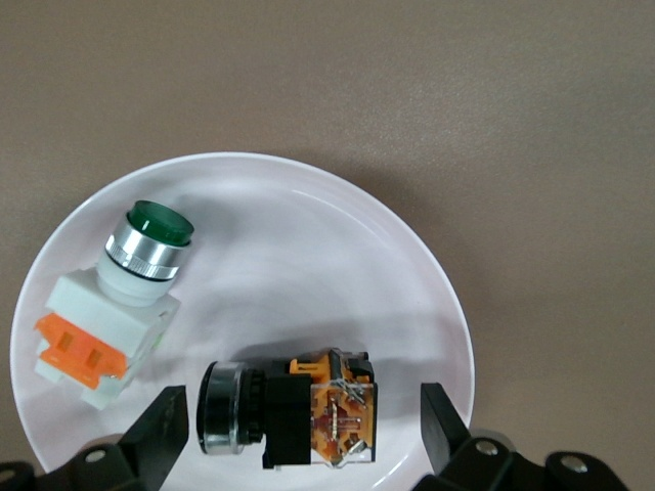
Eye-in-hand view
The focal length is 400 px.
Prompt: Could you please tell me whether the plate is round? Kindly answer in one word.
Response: Yes

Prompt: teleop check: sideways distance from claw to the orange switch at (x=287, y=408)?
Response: Left: 5mm.

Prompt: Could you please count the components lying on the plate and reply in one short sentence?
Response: There are two components on the plate.

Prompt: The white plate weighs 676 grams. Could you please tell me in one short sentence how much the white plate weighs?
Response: The white plate weighs 676 grams.

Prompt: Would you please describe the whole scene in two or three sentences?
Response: A round white plate sits on a plain brownish surface, holding two electrical-looking components. One has a green cap, a silver collar and a white body with an orange part, while the other is mostly black with a clear section showing orange inside. Black gripper fingers reach in from the bottom corners of the photo.

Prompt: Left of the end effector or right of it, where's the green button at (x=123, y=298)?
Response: Left.

